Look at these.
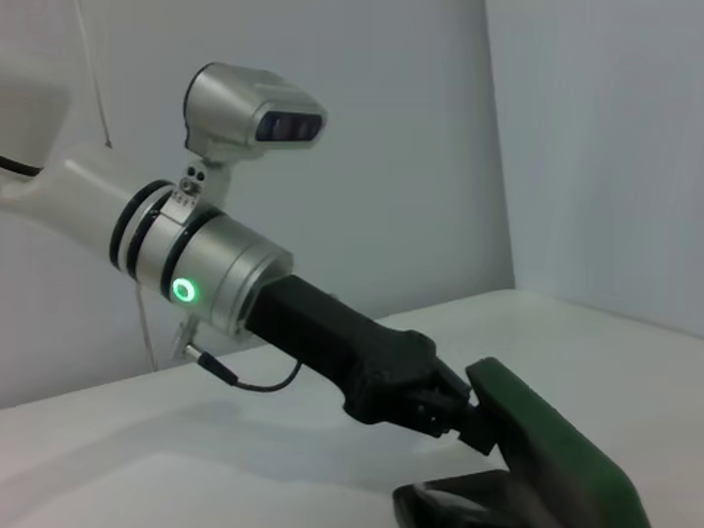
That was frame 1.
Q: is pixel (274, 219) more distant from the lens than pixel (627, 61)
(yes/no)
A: yes
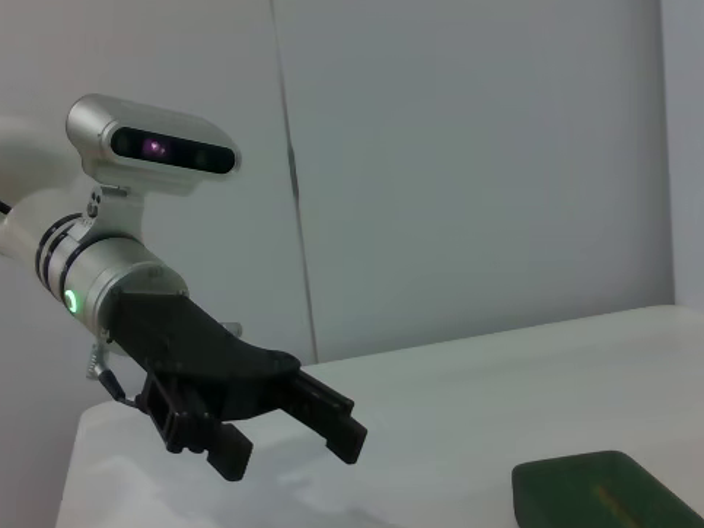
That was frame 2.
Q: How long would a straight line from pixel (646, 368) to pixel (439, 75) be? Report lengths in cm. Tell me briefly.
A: The distance separating pixel (646, 368) and pixel (439, 75) is roughly 32.2cm.
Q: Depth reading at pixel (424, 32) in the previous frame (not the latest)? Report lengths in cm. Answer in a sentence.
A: Seen from the camera, pixel (424, 32) in the previous frame (not the latest) lies at a depth of 84.8cm.
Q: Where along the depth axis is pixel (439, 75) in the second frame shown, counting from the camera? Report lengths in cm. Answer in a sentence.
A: Pixel (439, 75) in the second frame shown sits 82.6cm from the camera.
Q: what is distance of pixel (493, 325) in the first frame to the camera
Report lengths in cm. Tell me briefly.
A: The depth of pixel (493, 325) in the first frame is 81.3cm.
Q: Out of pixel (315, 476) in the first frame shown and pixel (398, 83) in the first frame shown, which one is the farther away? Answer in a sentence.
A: Of the two, pixel (315, 476) in the first frame shown and pixel (398, 83) in the first frame shown, the farther is pixel (398, 83) in the first frame shown.
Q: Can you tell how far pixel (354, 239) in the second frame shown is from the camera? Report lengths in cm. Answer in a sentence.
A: Pixel (354, 239) in the second frame shown sits 84.5cm from the camera.
